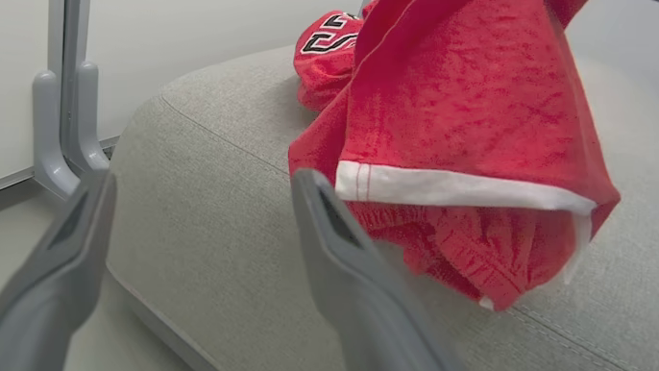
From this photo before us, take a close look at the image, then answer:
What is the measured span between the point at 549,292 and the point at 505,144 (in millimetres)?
146

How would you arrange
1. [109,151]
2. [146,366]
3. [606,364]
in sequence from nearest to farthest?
[606,364] → [146,366] → [109,151]

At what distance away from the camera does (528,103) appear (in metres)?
0.245

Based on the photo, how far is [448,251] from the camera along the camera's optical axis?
0.265 metres

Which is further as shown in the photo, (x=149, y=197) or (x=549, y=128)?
(x=149, y=197)

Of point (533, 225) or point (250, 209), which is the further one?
point (250, 209)

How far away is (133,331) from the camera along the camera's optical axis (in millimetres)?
598

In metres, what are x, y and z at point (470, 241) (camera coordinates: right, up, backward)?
(0.069, -0.028, -0.261)

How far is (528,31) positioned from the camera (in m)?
0.242

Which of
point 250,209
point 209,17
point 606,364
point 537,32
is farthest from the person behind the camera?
point 209,17

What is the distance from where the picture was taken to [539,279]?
26.7 cm

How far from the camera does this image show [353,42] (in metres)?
0.398

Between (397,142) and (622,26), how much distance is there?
49.14 inches

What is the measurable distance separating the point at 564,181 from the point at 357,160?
93 millimetres

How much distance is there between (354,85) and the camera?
261mm

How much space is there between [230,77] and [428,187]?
0.999 feet

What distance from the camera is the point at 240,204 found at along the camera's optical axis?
0.395m

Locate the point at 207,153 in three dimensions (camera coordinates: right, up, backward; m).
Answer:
(-0.108, 0.028, -0.410)

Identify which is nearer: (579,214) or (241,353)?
(579,214)

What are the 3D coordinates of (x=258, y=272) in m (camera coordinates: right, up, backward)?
(-0.059, -0.073, -0.397)

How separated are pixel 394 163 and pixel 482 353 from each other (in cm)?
16.1

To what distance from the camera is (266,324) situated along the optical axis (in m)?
0.409
